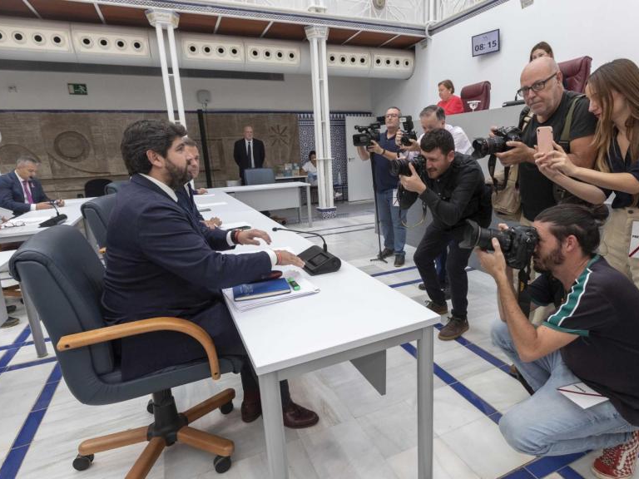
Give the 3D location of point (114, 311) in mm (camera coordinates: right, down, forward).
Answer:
(-715, 253, 1429)

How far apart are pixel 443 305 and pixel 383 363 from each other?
5.30ft

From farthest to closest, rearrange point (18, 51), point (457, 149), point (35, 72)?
point (35, 72), point (18, 51), point (457, 149)

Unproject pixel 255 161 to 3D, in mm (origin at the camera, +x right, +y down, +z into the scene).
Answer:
(-1102, -1378, 7005)

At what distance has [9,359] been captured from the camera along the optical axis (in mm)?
2603

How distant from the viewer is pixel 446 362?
2182 millimetres

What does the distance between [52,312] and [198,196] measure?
3533 mm

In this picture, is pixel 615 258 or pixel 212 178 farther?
pixel 212 178

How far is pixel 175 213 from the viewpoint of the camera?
4.42 ft

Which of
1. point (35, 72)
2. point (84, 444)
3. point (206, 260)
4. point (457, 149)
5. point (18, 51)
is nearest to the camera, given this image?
point (206, 260)

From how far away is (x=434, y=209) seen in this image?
2250 mm

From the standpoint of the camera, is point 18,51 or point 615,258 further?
point 18,51

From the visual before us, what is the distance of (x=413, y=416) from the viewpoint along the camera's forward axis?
1.76 m

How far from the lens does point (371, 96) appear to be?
868 centimetres

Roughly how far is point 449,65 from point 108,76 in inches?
227

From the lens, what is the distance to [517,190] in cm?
211

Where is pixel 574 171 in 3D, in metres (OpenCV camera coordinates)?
(0.98, -0.26, 1.43)

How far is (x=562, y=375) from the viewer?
1.32 metres

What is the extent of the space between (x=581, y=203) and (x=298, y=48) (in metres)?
5.71

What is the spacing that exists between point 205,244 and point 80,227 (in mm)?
3714

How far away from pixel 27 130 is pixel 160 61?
2817 millimetres

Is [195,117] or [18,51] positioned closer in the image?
[18,51]

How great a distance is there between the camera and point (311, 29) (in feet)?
19.3
